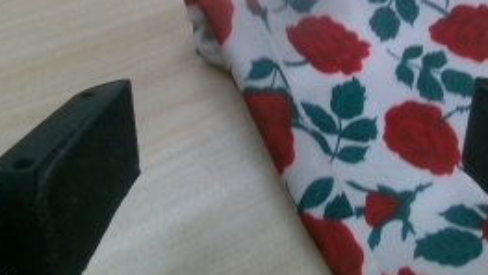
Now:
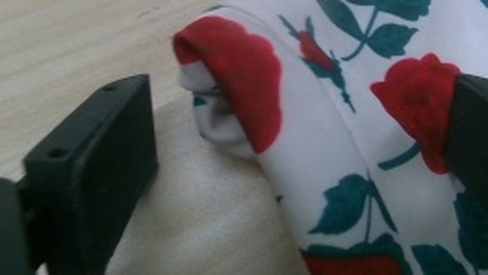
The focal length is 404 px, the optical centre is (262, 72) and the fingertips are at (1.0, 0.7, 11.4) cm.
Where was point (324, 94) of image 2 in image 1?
[257, 22]
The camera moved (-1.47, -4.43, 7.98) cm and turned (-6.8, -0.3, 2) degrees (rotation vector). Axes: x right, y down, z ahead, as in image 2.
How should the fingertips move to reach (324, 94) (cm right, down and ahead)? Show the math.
Same point in image 1: (257, 22)
Lens distortion: small
Corrected for the turn = (257, 22) rotated by (6.8, 0.3, -2) degrees = (256, -27)
Disparity in y = -27 - 94 = -121 px
Pixels from centre = -27 - 72 = -99 px
Depth = (focal length * move down - pixels from centre * move ahead) / disparity = (404 * (-4.43) - (-99) * 7.98) / (-121) = (-1789.72 - (-790.02)) / (-121) = -999.7 / (-121) = 8.3 cm
Right of the camera = (x - centre x) * depth / focal length = (324 - 262) * 8.3 / 404 = 1.3 cm
Down from the camera = (y - centre y) * depth / focal length = (94 - 72) * 8.3 / 404 = 0.5 cm
From the fingertips = (right, down, depth) - fingertips = (1.3, 0.5, 8.3) - (1.0, 0.7, 11.4) = (0.3, -0.2, -3.1) cm
Between the fingers? maybe
